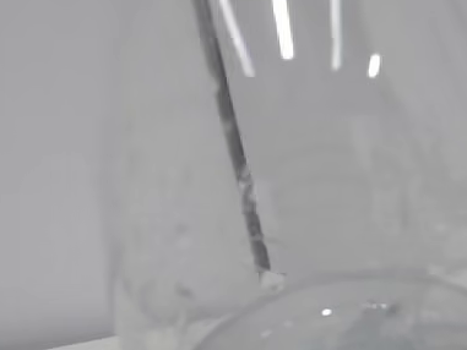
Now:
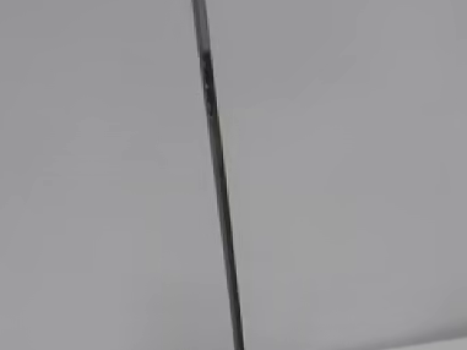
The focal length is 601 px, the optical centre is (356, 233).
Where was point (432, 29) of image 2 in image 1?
out of view
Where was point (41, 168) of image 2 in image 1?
out of view
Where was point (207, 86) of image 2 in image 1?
out of view
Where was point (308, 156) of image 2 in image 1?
out of view
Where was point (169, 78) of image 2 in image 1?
out of view
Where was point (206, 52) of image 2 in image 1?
out of view
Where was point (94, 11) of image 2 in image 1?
out of view
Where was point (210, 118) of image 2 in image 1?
out of view
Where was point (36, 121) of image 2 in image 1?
out of view
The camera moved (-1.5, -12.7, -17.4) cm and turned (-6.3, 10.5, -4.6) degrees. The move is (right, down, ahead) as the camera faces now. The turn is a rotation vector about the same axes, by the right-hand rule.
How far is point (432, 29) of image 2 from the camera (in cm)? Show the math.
Match in image 1: out of view, so can't triangulate
Depth ≈ 40.8 cm
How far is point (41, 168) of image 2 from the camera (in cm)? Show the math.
Match in image 1: out of view, so can't triangulate
Depth ≈ 40.1 cm
